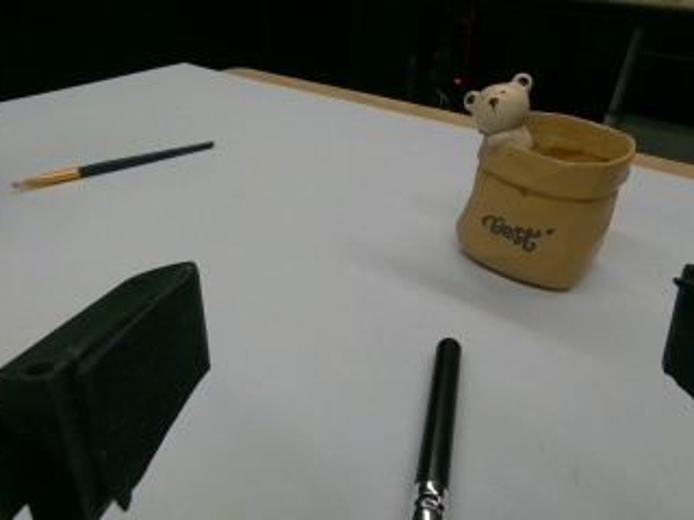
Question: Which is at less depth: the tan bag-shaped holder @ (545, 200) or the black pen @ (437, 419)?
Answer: The black pen.

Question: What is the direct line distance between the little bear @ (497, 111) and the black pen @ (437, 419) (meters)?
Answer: 0.145 meters.

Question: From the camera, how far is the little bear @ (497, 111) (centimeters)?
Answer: 22.1 centimeters.

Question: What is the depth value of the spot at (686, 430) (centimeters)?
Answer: 17.6 centimeters.

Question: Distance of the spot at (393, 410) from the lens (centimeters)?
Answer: 19.3 centimeters.

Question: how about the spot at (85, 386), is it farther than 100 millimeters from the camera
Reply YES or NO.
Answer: NO.

